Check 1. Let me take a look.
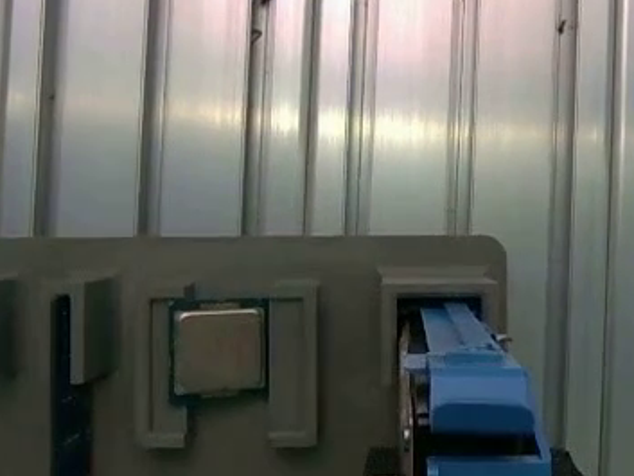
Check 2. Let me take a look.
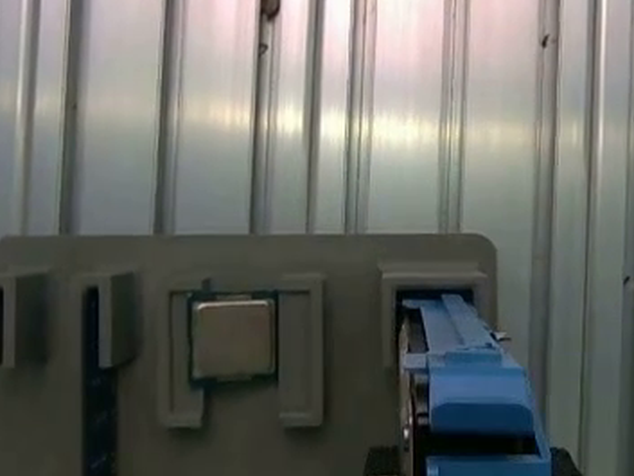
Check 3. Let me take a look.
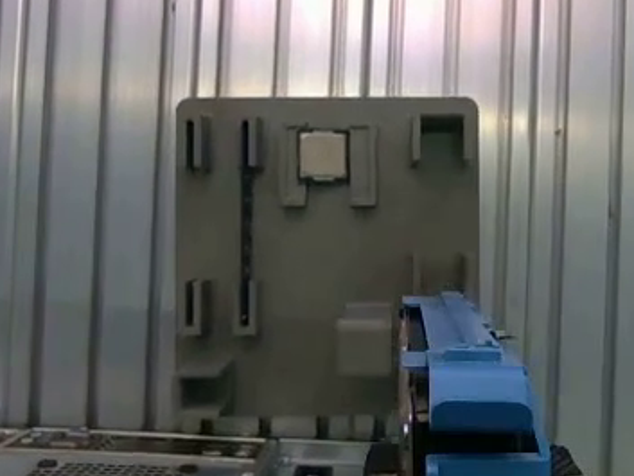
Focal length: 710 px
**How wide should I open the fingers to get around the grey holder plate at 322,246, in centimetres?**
Looks like 20.6 centimetres.

